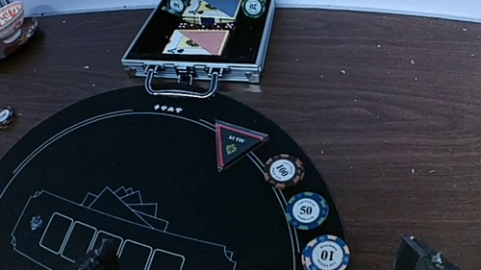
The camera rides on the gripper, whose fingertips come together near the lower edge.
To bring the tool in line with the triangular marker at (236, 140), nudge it left.
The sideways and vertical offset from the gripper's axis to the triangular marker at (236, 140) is 2.4 centimeters left and 11.4 centimeters down.
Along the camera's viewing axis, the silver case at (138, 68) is 45.8 centimeters out.
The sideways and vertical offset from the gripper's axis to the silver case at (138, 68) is 17.4 centimeters left and 6.7 centimeters down.
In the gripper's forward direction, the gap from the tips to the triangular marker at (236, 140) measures 25.3 centimeters.
